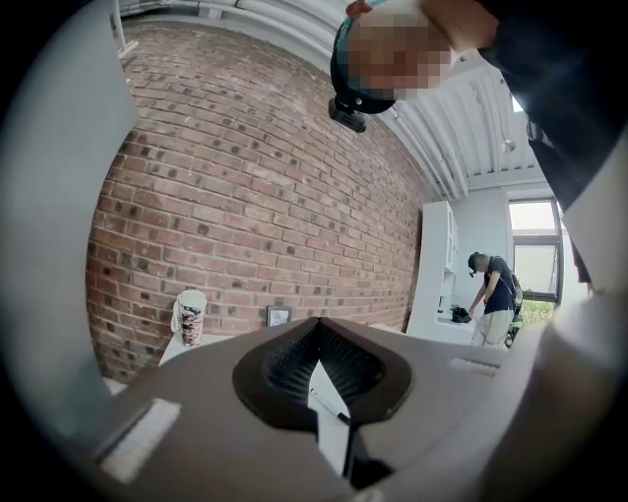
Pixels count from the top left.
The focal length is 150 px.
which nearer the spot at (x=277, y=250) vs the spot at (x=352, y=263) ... The spot at (x=277, y=250).
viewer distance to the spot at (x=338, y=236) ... 771 millimetres.
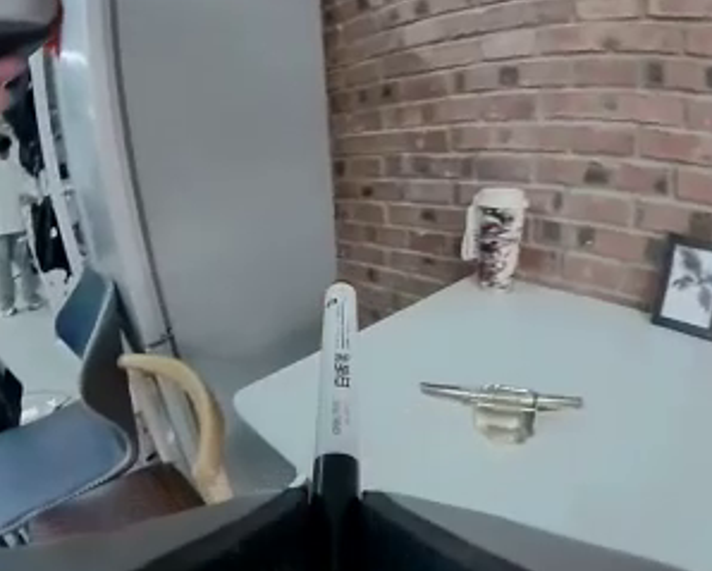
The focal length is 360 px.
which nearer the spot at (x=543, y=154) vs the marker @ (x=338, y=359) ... The marker @ (x=338, y=359).
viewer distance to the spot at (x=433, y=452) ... 295 millimetres.
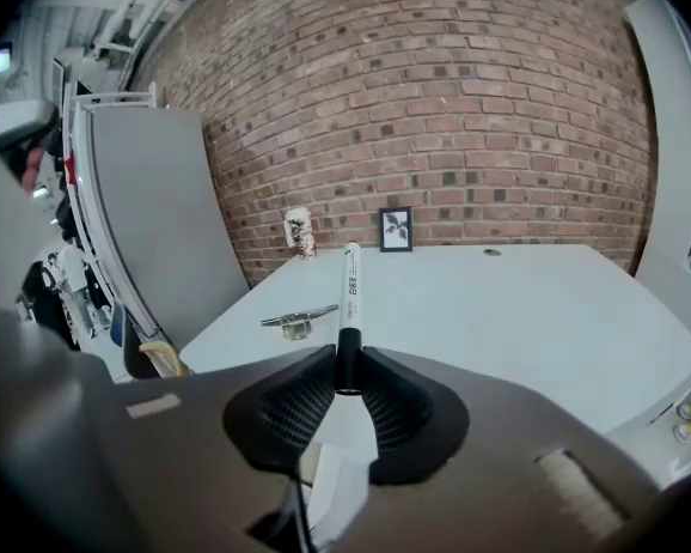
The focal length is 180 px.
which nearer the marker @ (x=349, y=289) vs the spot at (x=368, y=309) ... The marker @ (x=349, y=289).
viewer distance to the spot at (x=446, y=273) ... 426 millimetres.
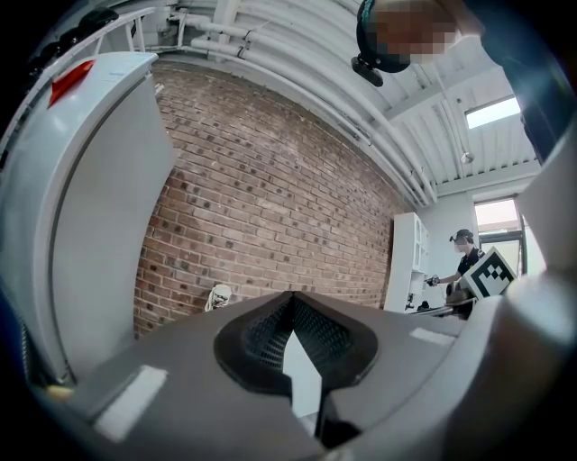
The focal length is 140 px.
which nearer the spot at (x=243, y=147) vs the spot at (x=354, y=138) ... The spot at (x=243, y=147).
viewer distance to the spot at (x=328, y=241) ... 988 millimetres.
